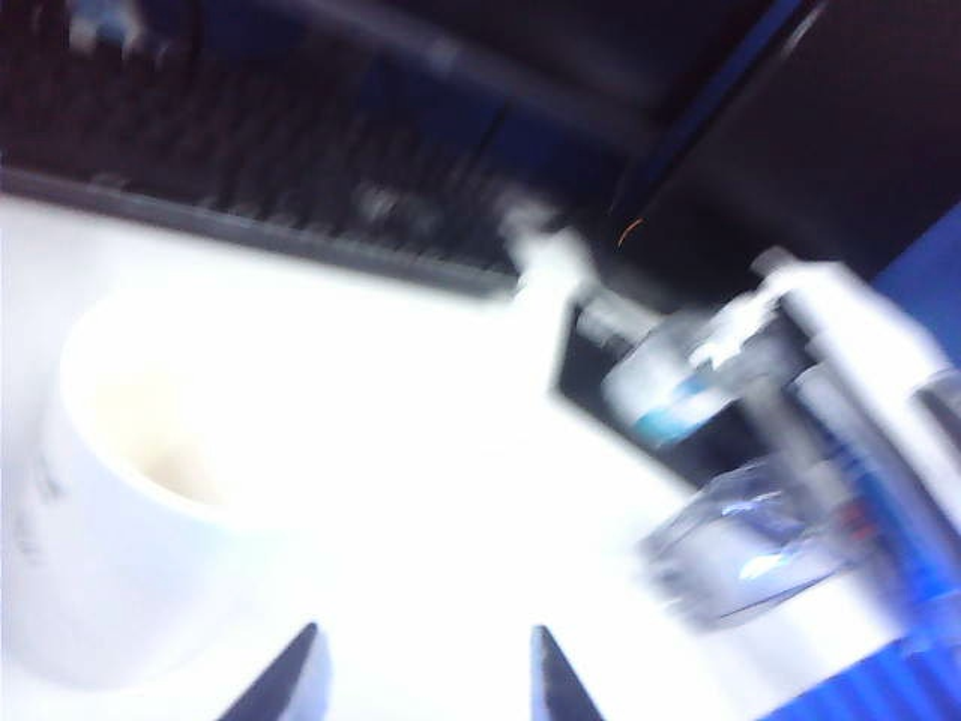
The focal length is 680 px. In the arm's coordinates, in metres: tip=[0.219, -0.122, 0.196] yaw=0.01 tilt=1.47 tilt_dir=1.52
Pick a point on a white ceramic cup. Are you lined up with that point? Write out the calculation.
White ceramic cup: pixel (137, 481)
Spot straight below the gripper: below the image
Offset right in the image ≈ -0.049 m
Offset up in the image ≈ 0.059 m
Image right, in the arm's axes = (cos(yaw), sin(yaw)) = (cos(0.01), sin(0.01)) = (1.000, 0.010)
Image up, in the arm's axes = (-sin(yaw), cos(yaw)) = (-0.010, 1.000)
Move = offset right × image right + offset up × image up = -0.049 × (1.000, 0.010) + 0.059 × (-0.010, 1.000) = (-0.050, 0.059) m
Goal = tip + move = (0.219, -0.122) + (-0.050, 0.059) = (0.169, -0.063) m
Distance to move = √((-0.050)² + 0.059²) = 0.077 m
Lined up (within 0.02 m)? 0.077 ≥ 0.02, so no
